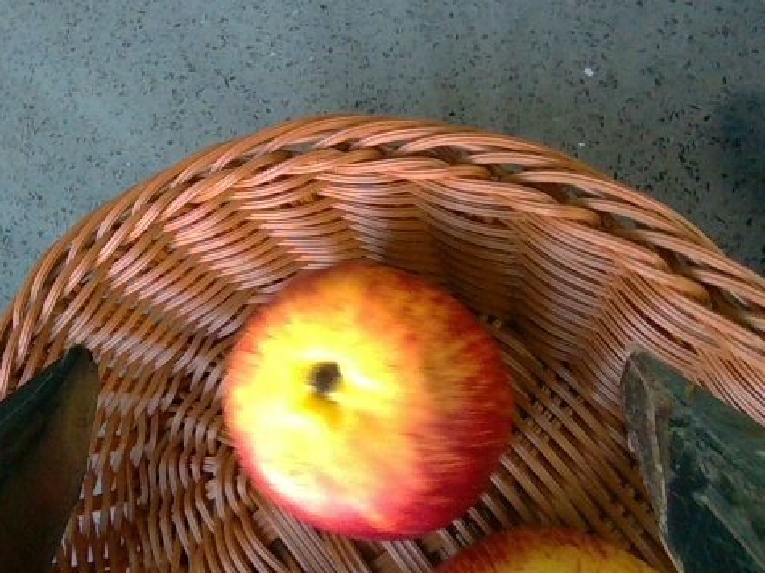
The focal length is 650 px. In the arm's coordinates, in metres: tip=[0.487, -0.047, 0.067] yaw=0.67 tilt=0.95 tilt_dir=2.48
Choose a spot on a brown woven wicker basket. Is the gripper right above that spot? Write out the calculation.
Brown woven wicker basket: at (578, 269)
Going straight down, the gripper lands at: (395, 406)
Offset right in the image: about 0.044 m
Offset up in the image: about 0.034 m
Image right, in the arm's axes = (cos(yaw), sin(yaw)) = (cos(0.67), sin(0.67)) = (0.784, 0.621)
Image up, in the arm's axes = (-sin(yaw), cos(yaw)) = (-0.621, 0.784)
Move = offset right * image right + offset up * image up = 0.044 * (0.784, 0.621) + 0.034 * (-0.621, 0.784) = (0.013, 0.054) m
New position = tip + move = (0.487, -0.047) + (0.013, 0.054) = (0.500, 0.007) m
Distance to move = sqrt(0.013^2 + 0.054^2) = 0.056 m
Lined up (within 0.02 m)? 0.056 >= 0.02, so no
